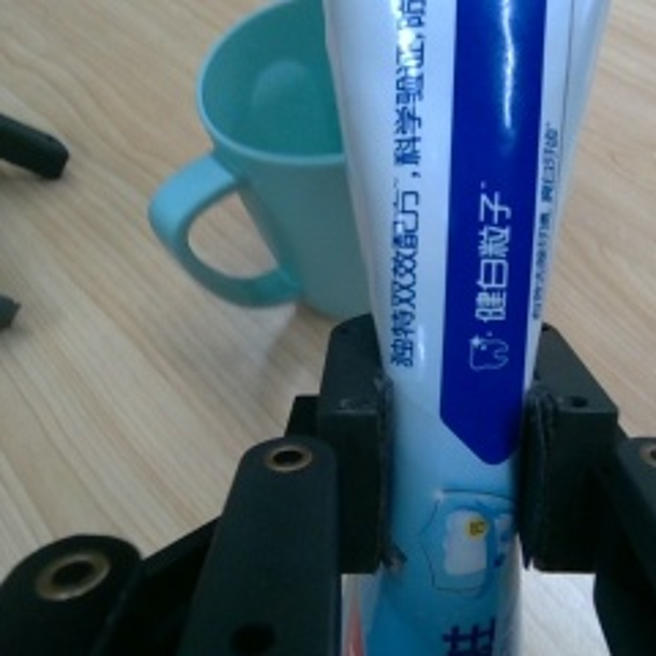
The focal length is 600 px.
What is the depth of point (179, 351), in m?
0.256
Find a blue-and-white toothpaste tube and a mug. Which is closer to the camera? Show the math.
Blue-and-white toothpaste tube: pixel (463, 75), depth ≈ 6.5 cm
Mug: pixel (266, 97), depth ≈ 22.2 cm
Compare the depths: 6.5 < 22.2
Closer: blue-and-white toothpaste tube
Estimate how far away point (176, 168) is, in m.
0.312
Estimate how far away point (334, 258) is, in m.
0.210
